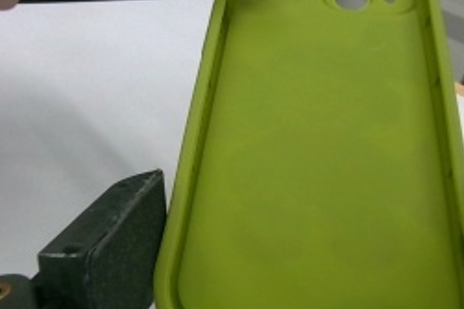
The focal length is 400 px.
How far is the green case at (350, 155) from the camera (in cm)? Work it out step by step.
Physical size ≈ 6.7 cm
Edges: (182, 155), (463, 155)
Size in the image = 463 − 182 = 281 px
Depth = focal length × physical size ÷ size in the image = 400 × 6.7 ÷ 281 = 9.5 cm
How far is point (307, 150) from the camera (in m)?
0.108
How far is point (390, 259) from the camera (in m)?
0.089
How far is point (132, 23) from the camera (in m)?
0.419
